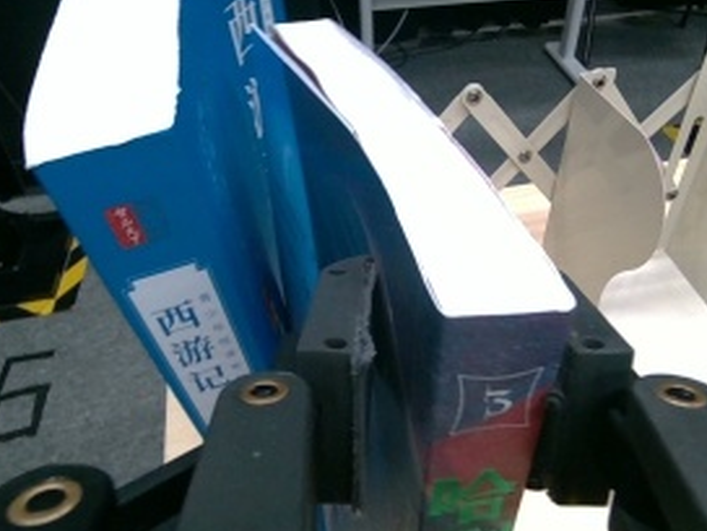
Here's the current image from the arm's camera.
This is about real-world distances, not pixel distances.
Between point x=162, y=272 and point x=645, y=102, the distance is 1986mm.
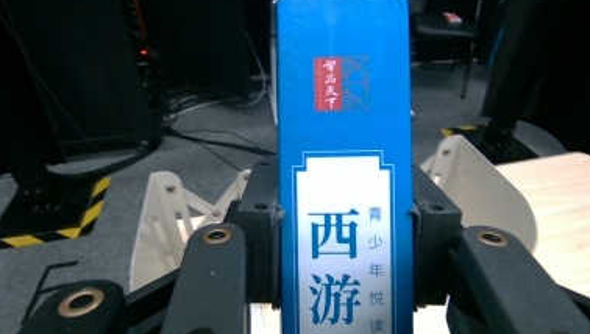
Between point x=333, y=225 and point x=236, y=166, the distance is 1531mm.
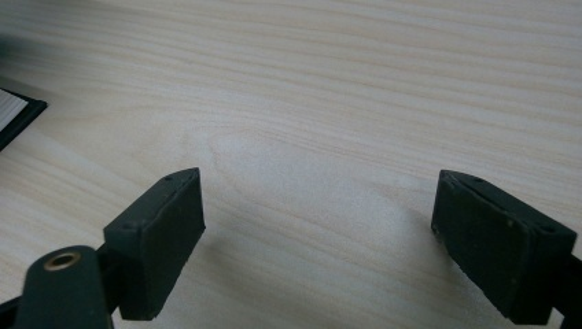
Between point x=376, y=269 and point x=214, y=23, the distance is 154mm.
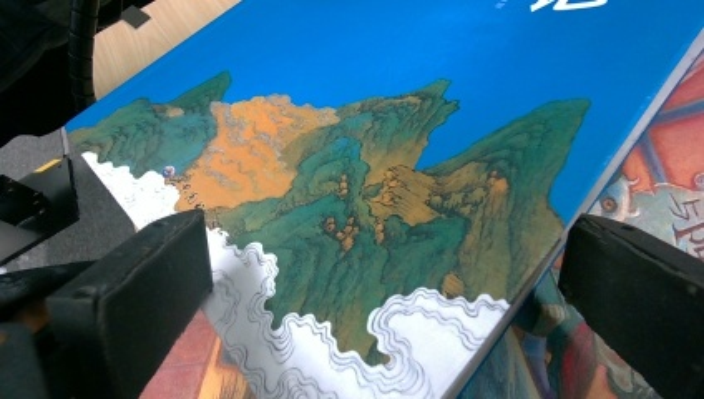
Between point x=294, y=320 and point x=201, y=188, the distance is 56mm.
